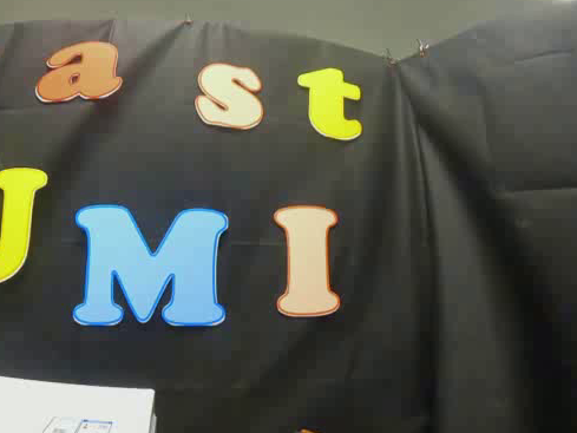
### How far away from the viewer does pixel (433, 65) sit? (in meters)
1.096 m

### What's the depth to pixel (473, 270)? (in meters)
0.798 m

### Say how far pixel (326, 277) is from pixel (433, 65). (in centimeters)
86.5 cm

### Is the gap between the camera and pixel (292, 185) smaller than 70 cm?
no

